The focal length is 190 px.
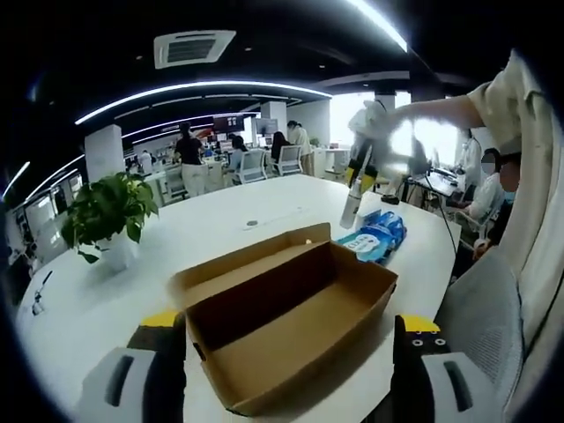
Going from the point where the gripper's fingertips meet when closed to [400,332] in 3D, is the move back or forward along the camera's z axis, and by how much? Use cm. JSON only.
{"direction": "back", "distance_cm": 4.6}

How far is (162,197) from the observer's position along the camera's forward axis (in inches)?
99.23

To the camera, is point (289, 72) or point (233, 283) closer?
point (233, 283)

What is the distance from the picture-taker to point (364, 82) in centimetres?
325.5

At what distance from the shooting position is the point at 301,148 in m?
3.219

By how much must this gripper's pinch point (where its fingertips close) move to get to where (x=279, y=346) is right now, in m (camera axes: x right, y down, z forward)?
(-0.014, 0.133, 0.126)

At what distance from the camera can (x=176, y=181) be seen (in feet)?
8.316

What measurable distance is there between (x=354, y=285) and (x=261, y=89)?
531.2 centimetres

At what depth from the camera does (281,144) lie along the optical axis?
9.836 ft

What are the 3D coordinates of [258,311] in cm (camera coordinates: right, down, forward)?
(-5.4, 13.9, 29.3)

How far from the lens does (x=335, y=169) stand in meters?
4.453

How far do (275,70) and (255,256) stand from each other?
4.421 meters

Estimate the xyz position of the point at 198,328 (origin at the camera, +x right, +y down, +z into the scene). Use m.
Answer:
(-0.138, 0.148, 0.227)

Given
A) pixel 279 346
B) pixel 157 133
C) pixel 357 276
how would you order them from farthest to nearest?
pixel 157 133
pixel 357 276
pixel 279 346

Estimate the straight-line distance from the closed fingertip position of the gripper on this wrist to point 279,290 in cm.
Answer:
19.6

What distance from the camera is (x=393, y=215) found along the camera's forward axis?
52.8 centimetres

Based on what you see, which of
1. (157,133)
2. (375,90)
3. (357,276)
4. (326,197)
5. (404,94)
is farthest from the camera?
(157,133)

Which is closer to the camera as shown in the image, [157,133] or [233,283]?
[233,283]

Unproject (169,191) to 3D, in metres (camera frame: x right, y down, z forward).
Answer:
(-2.008, -0.635, 2.574)

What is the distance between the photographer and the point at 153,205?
1.607 ft

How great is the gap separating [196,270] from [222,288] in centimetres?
14.3

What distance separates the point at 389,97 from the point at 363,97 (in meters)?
0.713

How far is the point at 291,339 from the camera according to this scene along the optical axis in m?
0.262

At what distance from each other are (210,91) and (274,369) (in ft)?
17.260

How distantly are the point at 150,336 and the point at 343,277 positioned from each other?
0.345 m

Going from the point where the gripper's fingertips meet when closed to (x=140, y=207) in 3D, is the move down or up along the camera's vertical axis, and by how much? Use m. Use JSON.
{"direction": "up", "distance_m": 0.119}

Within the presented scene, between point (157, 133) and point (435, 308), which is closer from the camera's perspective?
point (435, 308)
